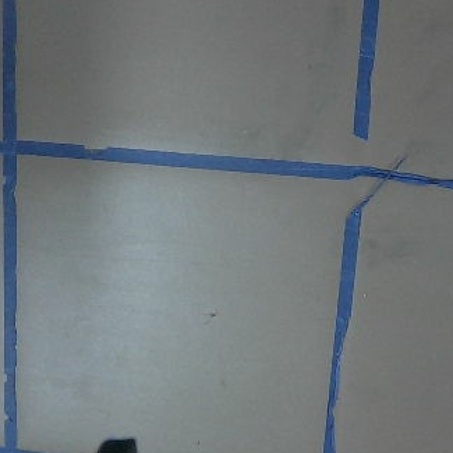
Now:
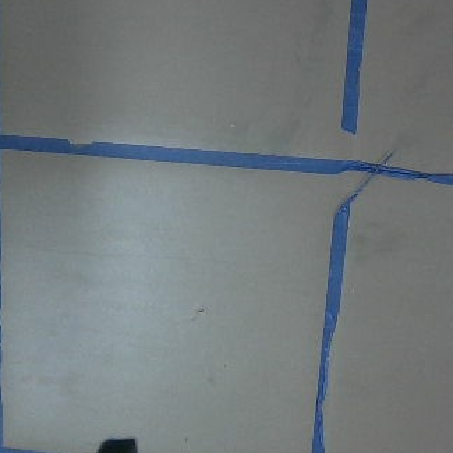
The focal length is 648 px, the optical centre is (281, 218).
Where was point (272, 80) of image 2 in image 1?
[285, 86]
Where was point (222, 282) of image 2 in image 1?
[234, 286]
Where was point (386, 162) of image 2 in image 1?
[398, 167]
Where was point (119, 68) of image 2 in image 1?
[133, 75]
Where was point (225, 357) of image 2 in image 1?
[237, 361]
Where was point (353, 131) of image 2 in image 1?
[364, 137]
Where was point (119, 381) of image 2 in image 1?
[132, 384]
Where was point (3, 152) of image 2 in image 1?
[20, 158]
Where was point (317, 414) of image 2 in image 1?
[328, 418]
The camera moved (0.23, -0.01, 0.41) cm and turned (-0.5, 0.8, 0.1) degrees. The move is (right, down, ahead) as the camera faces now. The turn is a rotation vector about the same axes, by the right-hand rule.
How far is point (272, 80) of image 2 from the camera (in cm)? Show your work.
Match in image 1: (285, 86)
Lens distortion: small
Without the rotation = (285, 86) rotated by (0.5, -0.8, -0.1) degrees = (276, 80)
Shift in x = 276 - 272 = 4 px, too small to triangulate
Estimated depth ~ 42.1 cm
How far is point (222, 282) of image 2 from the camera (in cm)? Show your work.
Match in image 1: (234, 286)
Lens distortion: small
Without the rotation = (234, 286) rotated by (0.5, -0.8, -0.1) degrees = (225, 280)
Shift in x = 225 - 222 = 3 px, too small to triangulate
Estimated depth ~ 45.1 cm
